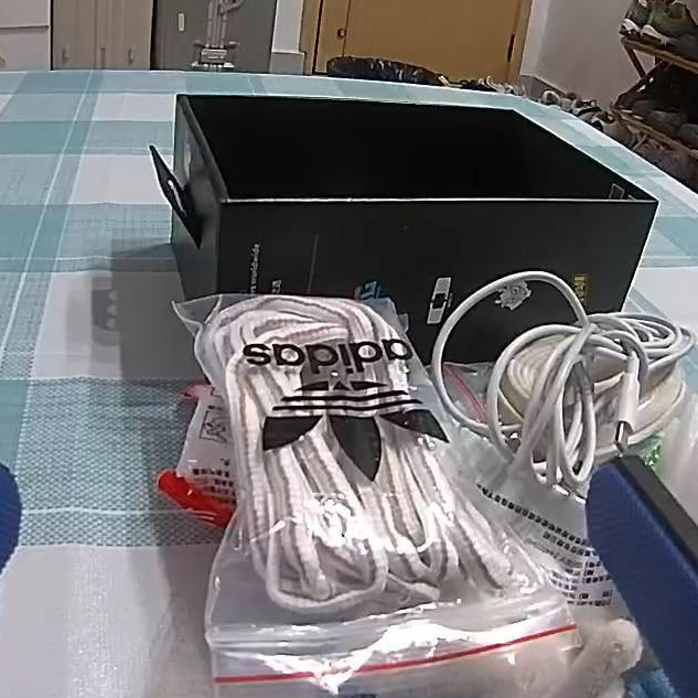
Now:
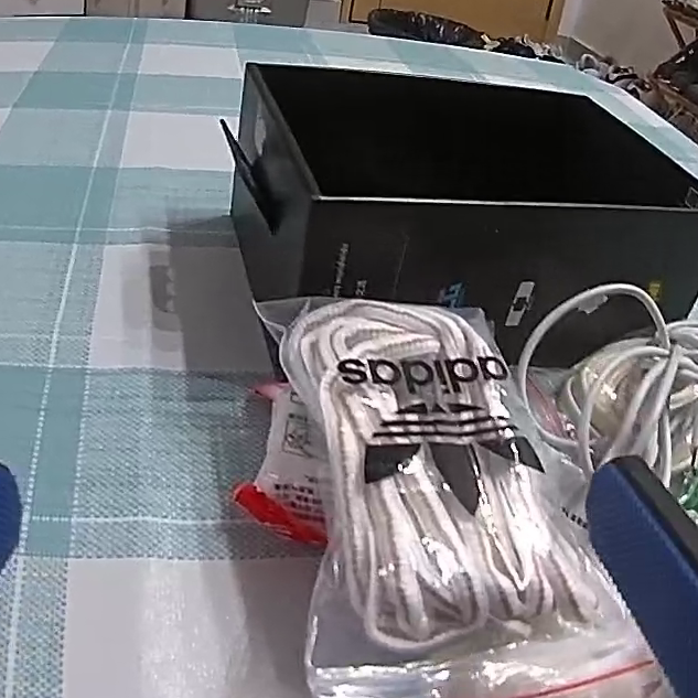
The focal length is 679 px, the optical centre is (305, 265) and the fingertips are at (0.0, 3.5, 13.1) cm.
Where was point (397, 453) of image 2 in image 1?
[297, 424]
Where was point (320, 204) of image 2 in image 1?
[228, 207]
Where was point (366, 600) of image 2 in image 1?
[267, 562]
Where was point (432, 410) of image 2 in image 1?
[335, 387]
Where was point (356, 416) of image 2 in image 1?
[259, 393]
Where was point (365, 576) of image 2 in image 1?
[265, 538]
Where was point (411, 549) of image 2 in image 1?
[308, 511]
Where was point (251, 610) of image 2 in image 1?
[175, 591]
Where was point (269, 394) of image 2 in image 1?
[195, 394]
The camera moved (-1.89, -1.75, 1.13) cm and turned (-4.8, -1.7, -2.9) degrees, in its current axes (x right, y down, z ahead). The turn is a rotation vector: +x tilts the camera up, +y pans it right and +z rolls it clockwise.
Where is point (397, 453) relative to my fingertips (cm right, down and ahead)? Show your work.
In image 1: (297, 424)
Lens distortion: small
Without the rotation = (297, 424) rotated by (4.8, 1.7, 2.9) degrees = (311, 365)
Disparity in y = 365 − 453 = -88 px
Pixels from centre = 365 − 265 = 100 px
Depth = (focal length × move down − pixels from centre × move ahead) ÷ disparity = (679 × (-1.75) − 100 × 1.13) ÷ (-88) = (-1188.25 − 113) ÷ (-88) = -1301.25 ÷ (-88) = 14.8 cm
Right of the camera ≈ 2.1 cm
Down from the camera ≈ 4.3 cm
From the fingertips = (right, down, depth) − fingertips = (2.1, 4.3, 14.8) − (0.0, 3.5, 13.1) = (2.1, 0.8, 1.7) cm
Between the fingers? maybe
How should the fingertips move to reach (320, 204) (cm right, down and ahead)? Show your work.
In image 1: (228, 207)
Lens distortion: small
Without the rotation = (228, 207) rotated by (4.8, 1.7, 2.9) degrees = (252, 146)
Disparity in x = 252 − 320 = -68 px
Pixels from centre = 252 − 305 = -53 px
Depth = (focal length × move right − pixels from centre × move ahead) ÷ disparity = (679 × (-1.89) − (-53) × 1.13) ÷ (-68) = (-1283.31 − (-59.89)) ÷ (-68) = -1223.42 ÷ (-68) = 18.0 cm
Right of the camera = (x − centre x) × depth ÷ focal length = (320 − 305) × 18.0 ÷ 679 = 0.4 cm
Down from the camera = (y − centre y) × depth ÷ focal length = (204 − 265) × 18.0 ÷ 679 = -1.6 cm
From the fingertips = (right, down, depth) − fingertips = (0.4, -1.6, 18.0) − (0.0, 3.5, 13.1) = (0.4, -5.1, 4.9) cm
Between the fingers? no
